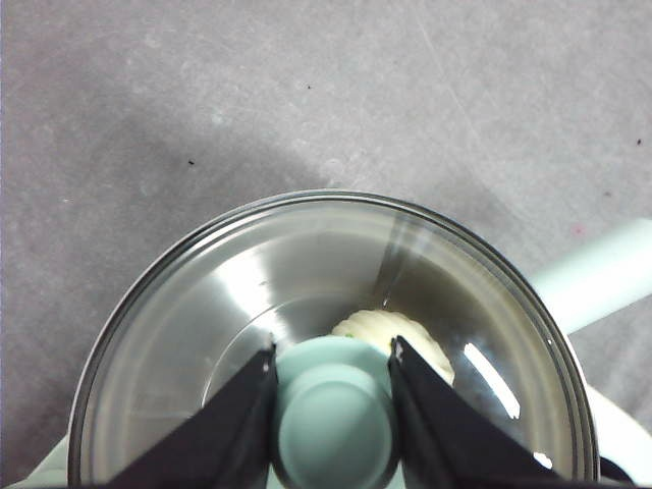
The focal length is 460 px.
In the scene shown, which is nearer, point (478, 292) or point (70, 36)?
point (478, 292)

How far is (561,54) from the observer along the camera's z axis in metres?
0.360

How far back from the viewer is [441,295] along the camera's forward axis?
6.60 inches

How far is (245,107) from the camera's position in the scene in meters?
0.339

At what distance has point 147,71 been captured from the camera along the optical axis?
346 millimetres

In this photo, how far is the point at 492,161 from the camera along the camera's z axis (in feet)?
1.090

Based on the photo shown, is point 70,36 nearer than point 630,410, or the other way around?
point 630,410

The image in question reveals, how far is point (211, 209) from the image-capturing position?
316 millimetres

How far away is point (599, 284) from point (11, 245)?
0.341m

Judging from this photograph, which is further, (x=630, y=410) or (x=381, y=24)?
(x=381, y=24)

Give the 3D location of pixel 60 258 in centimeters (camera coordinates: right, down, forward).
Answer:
(-17.8, 0.9, 30.4)

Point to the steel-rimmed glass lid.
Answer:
[205,307]

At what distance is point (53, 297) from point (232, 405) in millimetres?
262

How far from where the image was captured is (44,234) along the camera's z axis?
308 mm

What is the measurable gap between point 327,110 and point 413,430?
282mm

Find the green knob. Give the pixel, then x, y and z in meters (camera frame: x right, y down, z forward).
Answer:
(335,418), at (0.000, 0.037, 0.100)

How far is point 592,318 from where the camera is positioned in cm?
19.2

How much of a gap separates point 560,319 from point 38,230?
31.5cm

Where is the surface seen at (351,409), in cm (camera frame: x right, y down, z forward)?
(0.4, 3.6, 10.1)
